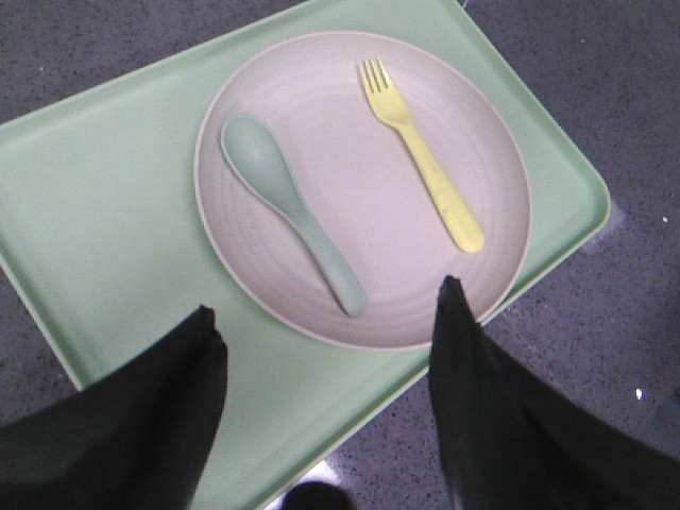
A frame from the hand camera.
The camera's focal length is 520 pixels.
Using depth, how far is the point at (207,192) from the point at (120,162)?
0.060 m
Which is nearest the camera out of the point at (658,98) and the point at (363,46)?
the point at (363,46)
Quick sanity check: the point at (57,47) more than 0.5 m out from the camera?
no
